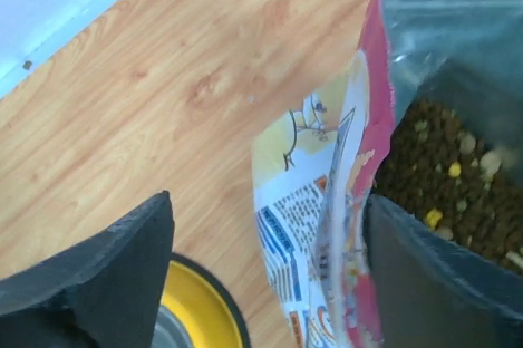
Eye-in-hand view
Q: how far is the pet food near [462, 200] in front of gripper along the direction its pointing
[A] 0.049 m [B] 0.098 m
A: [B]
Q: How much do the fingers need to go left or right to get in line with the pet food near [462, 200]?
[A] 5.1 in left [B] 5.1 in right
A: [B]
